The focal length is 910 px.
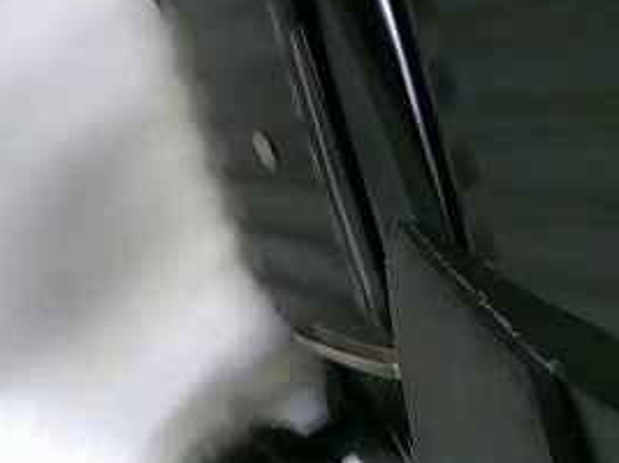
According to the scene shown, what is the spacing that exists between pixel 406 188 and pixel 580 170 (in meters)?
0.047

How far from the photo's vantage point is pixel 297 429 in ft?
1.205

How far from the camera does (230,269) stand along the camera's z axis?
1.137ft

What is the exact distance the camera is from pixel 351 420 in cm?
34.1

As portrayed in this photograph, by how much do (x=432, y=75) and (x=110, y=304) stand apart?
0.518 ft

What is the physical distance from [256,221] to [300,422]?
0.104 meters

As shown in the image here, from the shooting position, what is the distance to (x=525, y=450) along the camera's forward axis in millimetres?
87

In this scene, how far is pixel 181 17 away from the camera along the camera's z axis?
0.925 feet

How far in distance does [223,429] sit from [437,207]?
158 millimetres

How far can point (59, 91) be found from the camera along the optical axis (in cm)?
30.3

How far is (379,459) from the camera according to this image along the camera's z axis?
33.9 centimetres

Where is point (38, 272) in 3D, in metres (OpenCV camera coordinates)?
(-0.092, 0.014, 0.304)

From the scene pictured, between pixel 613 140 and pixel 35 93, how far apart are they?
0.630ft

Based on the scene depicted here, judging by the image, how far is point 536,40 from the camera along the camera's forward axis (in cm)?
18.6

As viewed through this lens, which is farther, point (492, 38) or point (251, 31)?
point (251, 31)

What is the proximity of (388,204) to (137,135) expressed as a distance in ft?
0.399

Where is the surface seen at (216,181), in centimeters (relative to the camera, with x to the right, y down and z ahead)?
(-3.5, -1.9, 34.1)

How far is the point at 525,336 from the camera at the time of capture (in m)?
0.095

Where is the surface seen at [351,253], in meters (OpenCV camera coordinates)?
(0.011, 0.006, 0.254)
